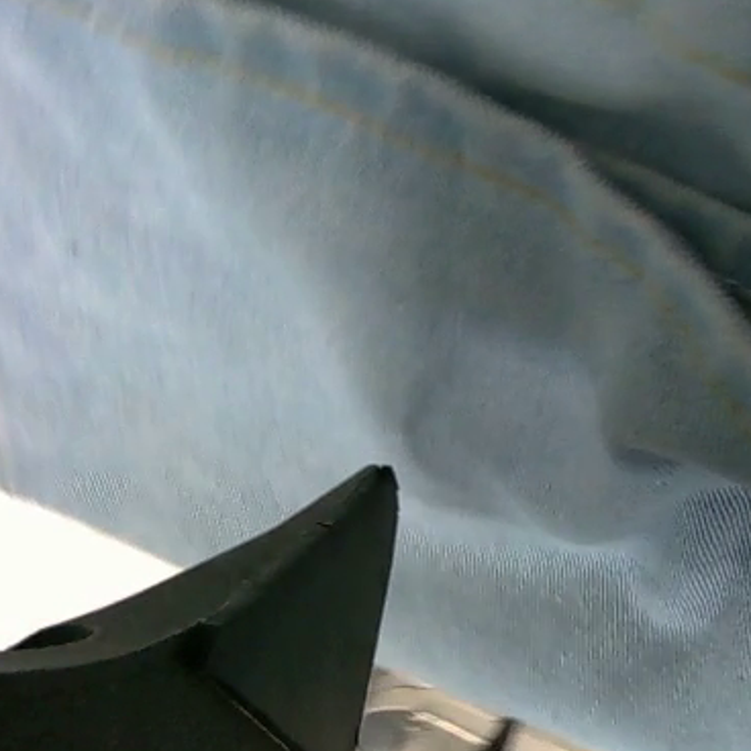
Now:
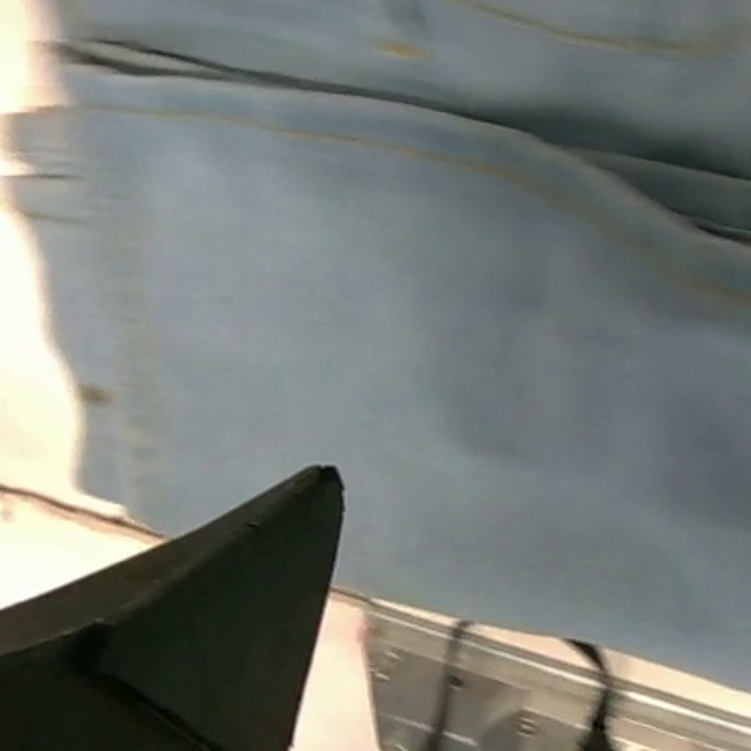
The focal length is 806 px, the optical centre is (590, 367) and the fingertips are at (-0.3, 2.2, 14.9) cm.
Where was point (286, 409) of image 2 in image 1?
[161, 388]
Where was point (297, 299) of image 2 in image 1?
[176, 262]
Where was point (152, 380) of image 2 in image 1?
out of view
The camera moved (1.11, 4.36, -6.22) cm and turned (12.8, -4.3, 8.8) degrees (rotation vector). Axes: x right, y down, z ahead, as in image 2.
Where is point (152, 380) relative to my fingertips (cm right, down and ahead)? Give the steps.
In image 1: out of view, so can't triangulate
Depth ≈ 26.3 cm
Right of the camera ≈ -14.5 cm
Down from the camera ≈ 0.4 cm
From the fingertips = (right, down, depth) − fingertips = (-14.5, 0.4, 26.3) − (-0.3, 2.2, 14.9) = (-14.2, -1.8, 11.4) cm
Between the fingers? no
